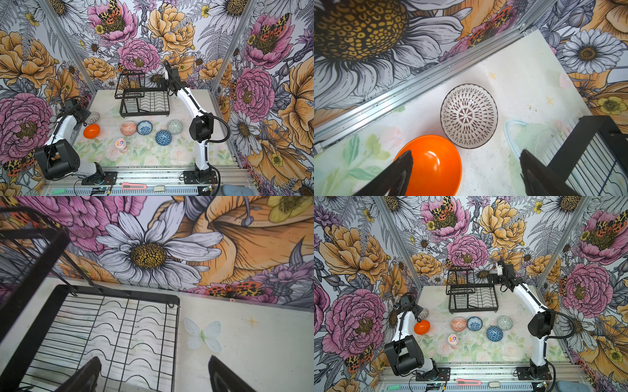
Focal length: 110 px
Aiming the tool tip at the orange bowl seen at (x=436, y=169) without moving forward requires 6.0 centimeters to the left and 13.7 centimeters down.
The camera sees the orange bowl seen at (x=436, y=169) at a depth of 22.1 centimeters.
